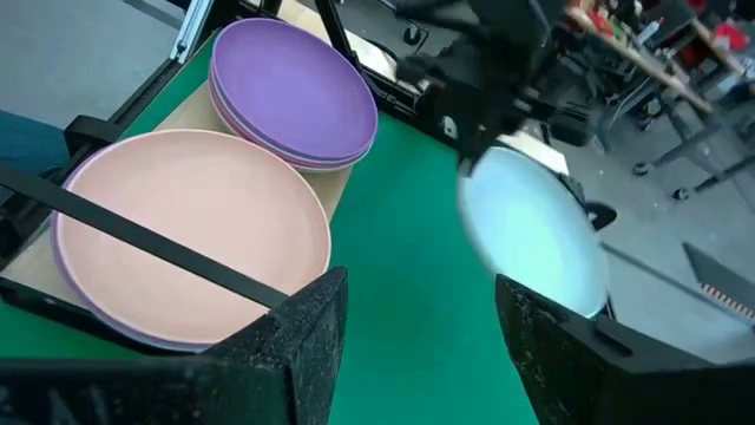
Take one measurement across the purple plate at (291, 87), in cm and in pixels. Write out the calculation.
Real size ~ 19.0 cm
Opposite edges: (222, 32), (366, 147)
Size in the image = sqrt((366 - 222)**2 + (147 - 32)**2) = 184 px
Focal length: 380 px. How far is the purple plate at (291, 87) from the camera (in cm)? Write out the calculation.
Depth = focal length * real size / size in the image = 380 * 19.0 / 184 = 39.2 cm
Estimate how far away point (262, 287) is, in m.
0.200
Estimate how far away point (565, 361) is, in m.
0.070
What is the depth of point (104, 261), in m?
0.248
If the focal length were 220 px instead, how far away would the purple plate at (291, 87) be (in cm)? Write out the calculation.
Depth = focal length * real size / size in the image = 220 * 19.0 / 184 = 22.7 cm
